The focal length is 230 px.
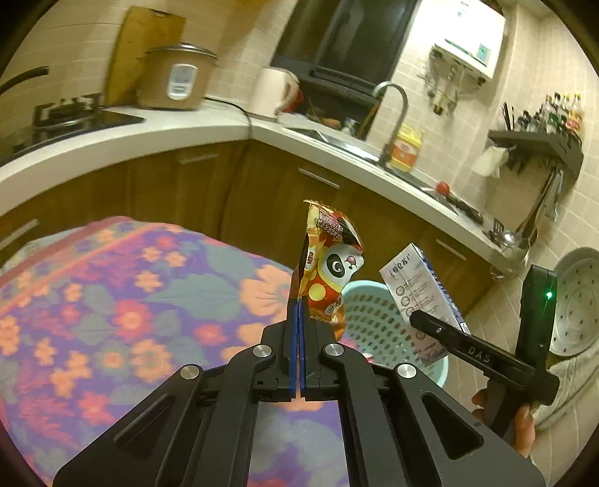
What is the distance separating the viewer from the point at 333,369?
7.3 cm

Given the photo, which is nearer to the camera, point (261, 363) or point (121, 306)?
point (261, 363)

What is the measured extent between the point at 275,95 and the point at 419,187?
0.723 metres

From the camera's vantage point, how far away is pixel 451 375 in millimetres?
591

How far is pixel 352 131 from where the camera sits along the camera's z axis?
109.6 cm

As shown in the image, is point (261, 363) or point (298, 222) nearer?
point (261, 363)

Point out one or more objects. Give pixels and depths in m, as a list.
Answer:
- floral cloth (111, 299): 0.180 m

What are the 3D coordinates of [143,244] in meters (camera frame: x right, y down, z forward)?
(-0.208, -0.005, 0.255)

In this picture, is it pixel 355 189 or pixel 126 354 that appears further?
pixel 355 189

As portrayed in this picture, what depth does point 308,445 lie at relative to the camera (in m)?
0.144

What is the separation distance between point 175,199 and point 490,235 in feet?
3.488

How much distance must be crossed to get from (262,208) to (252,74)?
32.67 inches

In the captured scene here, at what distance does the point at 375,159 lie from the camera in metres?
1.002

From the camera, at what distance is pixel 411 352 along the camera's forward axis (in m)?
0.430

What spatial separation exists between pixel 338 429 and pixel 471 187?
113.0cm

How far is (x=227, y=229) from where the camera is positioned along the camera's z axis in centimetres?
87.1

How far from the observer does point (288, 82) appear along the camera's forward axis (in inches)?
29.53

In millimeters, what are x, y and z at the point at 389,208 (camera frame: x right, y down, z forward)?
(273, -121, 662)
